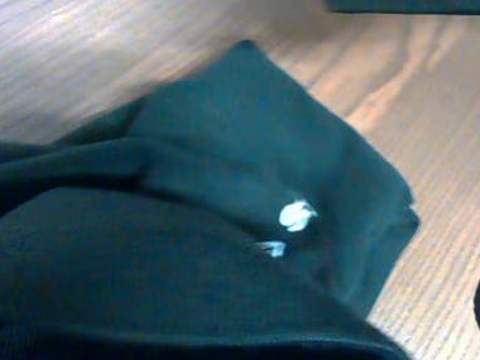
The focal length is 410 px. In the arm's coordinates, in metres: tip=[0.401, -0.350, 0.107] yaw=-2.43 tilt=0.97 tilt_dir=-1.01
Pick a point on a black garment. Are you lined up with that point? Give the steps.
Black garment: pixel (168, 164)
Going straight down, the gripper lands at: (232, 330)
Gap right in the image ≈ -0.038 m
Gap up in the image ≈ 0.071 m
Image right, in the arm's axes = (cos(yaw), sin(yaw)) = (cos(-2.43), sin(-2.43)) = (-0.757, -0.653)
Image up, in the arm's axes = (-sin(yaw), cos(yaw)) = (0.653, -0.757)
Move = gap right * image right + gap up * image up = -0.038 * (-0.757, -0.653) + 0.071 * (0.653, -0.757) = (0.075, -0.029) m
Target = tip + move = (0.401, -0.350) + (0.075, -0.029) = (0.476, -0.379) m
Length of the move = sqrt(0.075^2 + (-0.029)^2) = 0.080 m
Lined up (within 0.02 m)? 0.080 >= 0.02, so no
